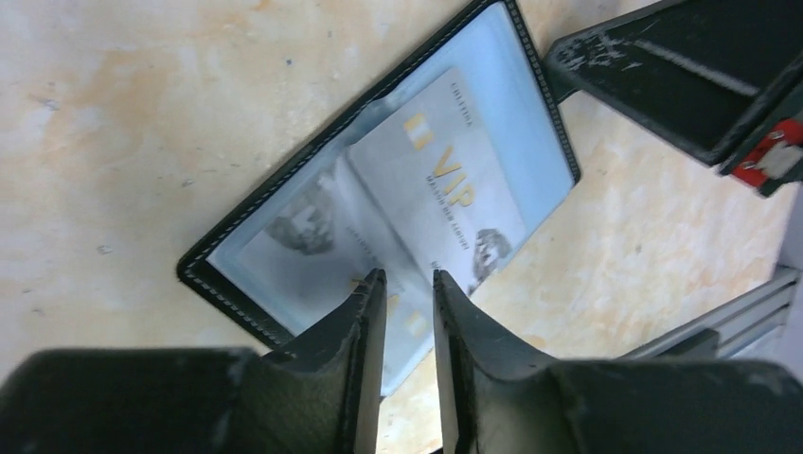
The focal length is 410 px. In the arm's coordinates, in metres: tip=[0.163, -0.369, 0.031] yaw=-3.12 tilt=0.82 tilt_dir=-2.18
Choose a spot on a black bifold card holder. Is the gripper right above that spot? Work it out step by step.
Black bifold card holder: at (419, 191)
Going straight down, the gripper lands at: (381, 264)
Gap right in the image ≈ 0.011 m
Gap up in the image ≈ 0.031 m
Image right, in the arm's axes = (cos(yaw), sin(yaw)) = (cos(-3.12), sin(-3.12)) = (-1.000, -0.022)
Image up, in the arm's axes = (-sin(yaw), cos(yaw)) = (0.022, -1.000)
Move = gap right · image right + gap up · image up = 0.011 · (-1.000, -0.022) + 0.031 · (0.022, -1.000) = (-0.010, -0.031) m
Goal = tip + move = (0.163, -0.369) + (-0.010, -0.031) = (0.153, -0.400) m
Distance to move = √((-0.010)² + (-0.031)²) = 0.033 m
Lined up (within 0.02 m)? 0.033 ≥ 0.02, so no
